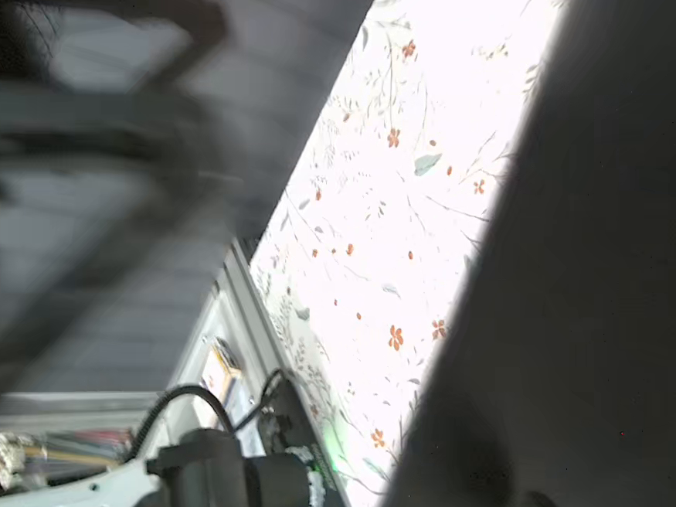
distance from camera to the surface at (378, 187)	46.8cm.
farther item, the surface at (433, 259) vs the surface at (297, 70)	The surface at (297, 70).
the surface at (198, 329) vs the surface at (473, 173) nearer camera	The surface at (473, 173).
